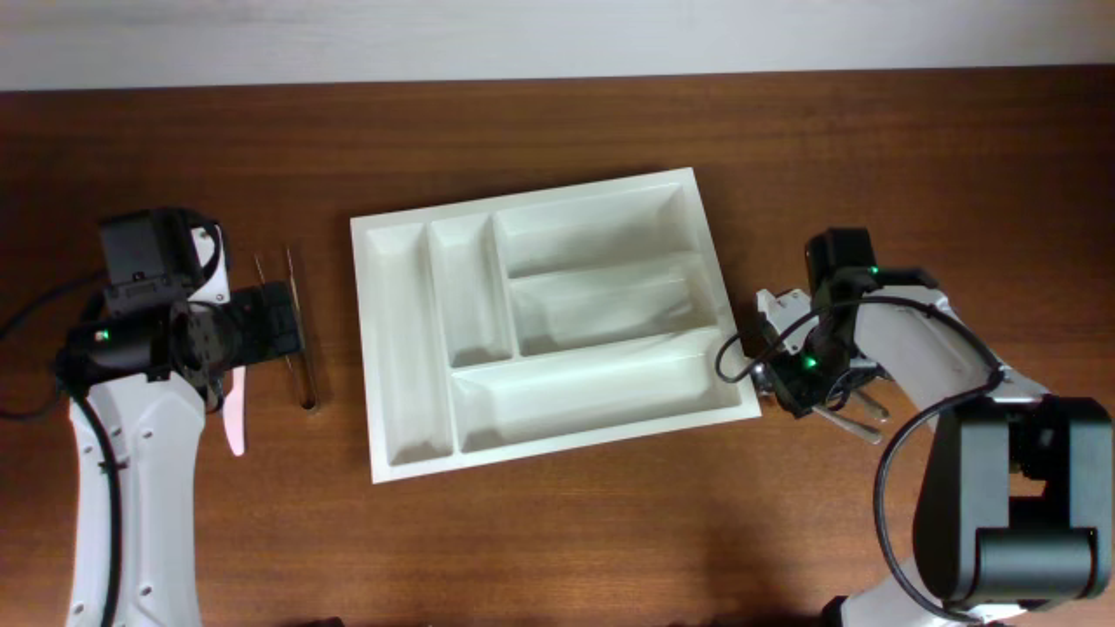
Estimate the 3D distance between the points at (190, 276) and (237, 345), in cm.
10.1
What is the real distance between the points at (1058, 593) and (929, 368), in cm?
15.6
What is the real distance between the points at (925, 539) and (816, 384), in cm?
31.8
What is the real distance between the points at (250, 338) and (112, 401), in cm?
21.3
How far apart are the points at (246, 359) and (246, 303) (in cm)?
4.8
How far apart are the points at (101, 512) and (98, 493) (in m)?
0.013
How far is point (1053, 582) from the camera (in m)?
0.467
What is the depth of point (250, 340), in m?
0.687
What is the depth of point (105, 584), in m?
0.416
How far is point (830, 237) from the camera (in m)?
0.764
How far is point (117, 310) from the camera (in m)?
0.554
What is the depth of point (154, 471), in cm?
45.3
